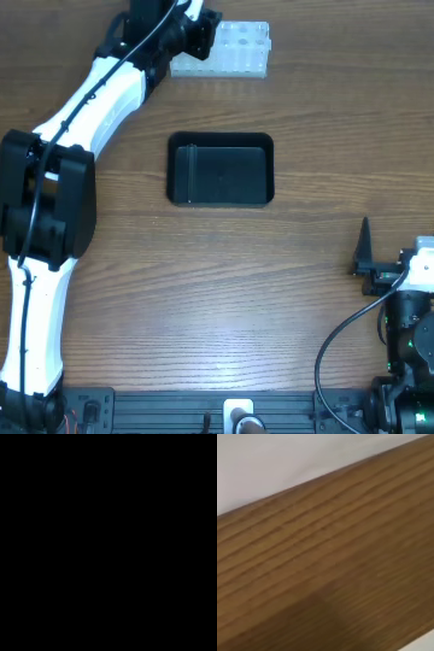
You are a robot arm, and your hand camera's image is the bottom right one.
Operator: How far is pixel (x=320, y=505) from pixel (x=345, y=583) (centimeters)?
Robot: 6 cm.
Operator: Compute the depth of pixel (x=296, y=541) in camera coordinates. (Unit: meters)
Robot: 0.28 m.
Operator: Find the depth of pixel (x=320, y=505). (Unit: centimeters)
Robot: 30 cm.
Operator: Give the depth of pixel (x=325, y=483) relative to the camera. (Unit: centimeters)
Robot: 32 cm.
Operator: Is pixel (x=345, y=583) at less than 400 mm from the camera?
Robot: Yes.
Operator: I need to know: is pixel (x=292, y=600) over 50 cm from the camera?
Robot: No.
